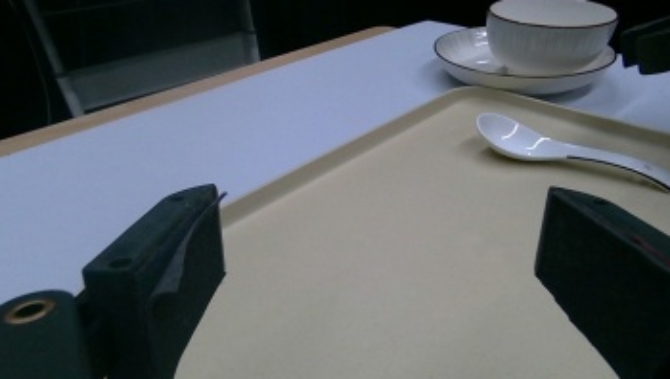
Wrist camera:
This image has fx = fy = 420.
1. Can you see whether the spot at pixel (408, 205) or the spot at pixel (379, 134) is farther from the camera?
the spot at pixel (379, 134)
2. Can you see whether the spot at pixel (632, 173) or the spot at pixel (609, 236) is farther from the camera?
the spot at pixel (632, 173)
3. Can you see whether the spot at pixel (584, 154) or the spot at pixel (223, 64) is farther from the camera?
the spot at pixel (223, 64)
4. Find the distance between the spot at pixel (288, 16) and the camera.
about 1803 mm
